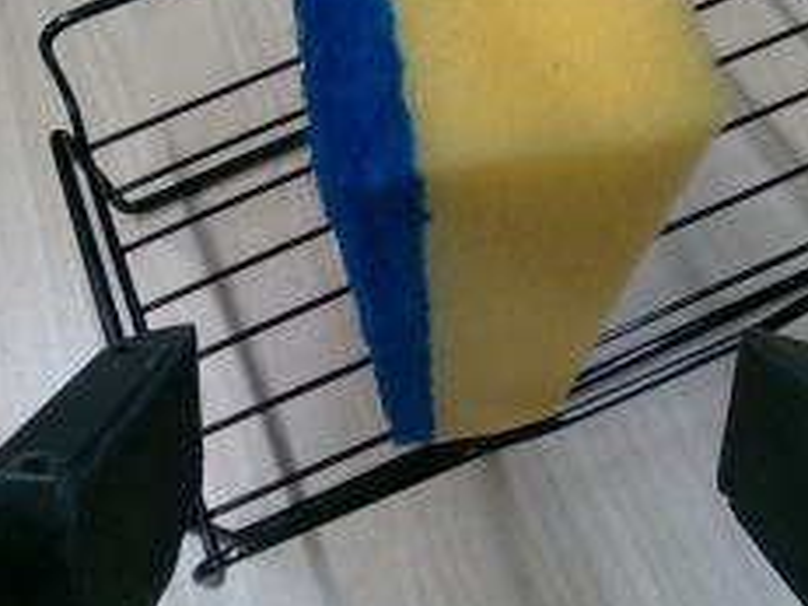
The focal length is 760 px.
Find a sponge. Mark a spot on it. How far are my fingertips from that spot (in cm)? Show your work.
Where the fingertips would meet: pixel (447, 359), depth ≈ 11.2 cm
Sponge: pixel (515, 96), depth ≈ 6.3 cm
Ahead = object depth - fingertip depth = 6.3 - 11.2 = -4.9 cm
Right of the fingertips ≈ 0.2 cm
Down from the fingertips ≈ -2.5 cm
Distance = sqrt(ahead^2 + right^2 + down^2) = sqrt((-4.9)^2 + 0.2^2 + (-2.5)^2) = 5.5 cm
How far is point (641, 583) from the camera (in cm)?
17.8
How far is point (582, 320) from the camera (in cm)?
10.1
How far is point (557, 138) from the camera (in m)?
0.063
